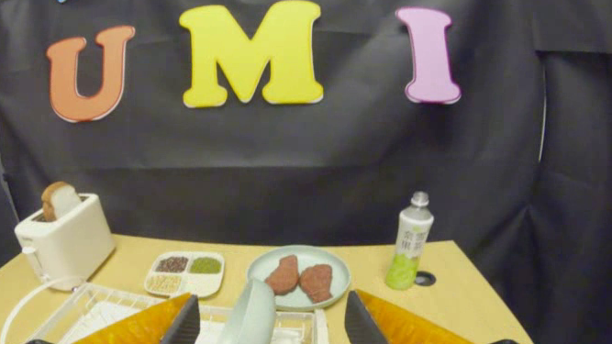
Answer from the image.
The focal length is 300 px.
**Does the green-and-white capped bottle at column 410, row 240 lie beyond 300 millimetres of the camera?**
Yes

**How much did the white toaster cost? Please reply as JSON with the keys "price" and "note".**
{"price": null, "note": "The photo doesn't show what the toaster cost, so I can't tell."}

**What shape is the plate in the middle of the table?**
The plate is round.

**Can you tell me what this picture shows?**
A light wooden table in front of a black cloth backdrop with big colourful letters holds a white toaster with bread, a divided dish, a plate with two reddish-brown pieces of what looks like meat, a bottle and a white rack, with orange gripper fingers at the bottom edge.

